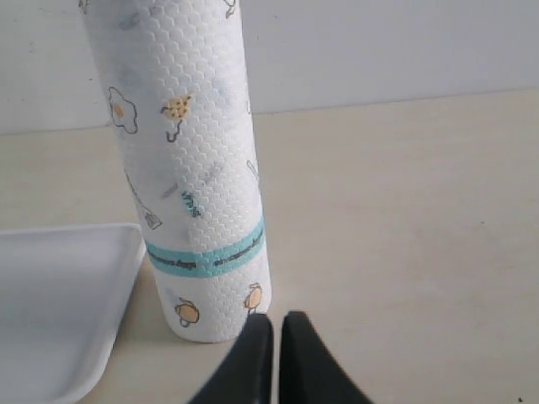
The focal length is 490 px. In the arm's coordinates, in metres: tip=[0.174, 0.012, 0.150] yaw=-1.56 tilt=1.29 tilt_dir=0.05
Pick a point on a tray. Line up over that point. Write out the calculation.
Tray: pixel (48, 291)
Where the gripper would land: below the picture
Error right in the picture ≈ -0.211 m
Error up in the picture ≈ 0.211 m
Picture right, in the arm's axes = (cos(yaw), sin(yaw)) = (cos(-1.56), sin(-1.56)) = (0.011, -1.000)
Picture up, in the arm's axes = (-sin(yaw), cos(yaw)) = (1.000, 0.011)
Move = error right · picture right + error up · picture up = -0.211 · (0.011, -1.000) + 0.211 · (1.000, 0.011) = (0.209, 0.213) m
Goal = tip + move = (0.174, 0.012) + (0.209, 0.213) = (0.383, 0.225) m
Distance to move = √(0.209² + 0.213²) = 0.298 m
Lined up before the move (within 0.02 m)? 0.298 ≥ 0.02, so no
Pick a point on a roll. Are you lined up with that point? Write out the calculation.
Roll: pixel (168, 56)
Where the gripper would land: below the picture
Error right in the picture ≈ -0.052 m
Error up in the picture ≈ 0.160 m
Picture right, in the arm's axes = (cos(yaw), sin(yaw)) = (cos(-1.56), sin(-1.56)) = (0.011, -1.000)
Picture up, in the arm's axes = (-sin(yaw), cos(yaw)) = (1.000, 0.011)
Move = error right · picture right + error up · picture up = -0.052 · (0.011, -1.000) + 0.160 · (1.000, 0.011) = (0.159, 0.054) m
Goal = tip + move = (0.174, 0.012) + (0.159, 0.054) = (0.333, 0.066) m
Distance to move = √(0.159² + 0.054²) = 0.168 m
Lined up (within 0.02 m)? 0.168 ≥ 0.02, so no
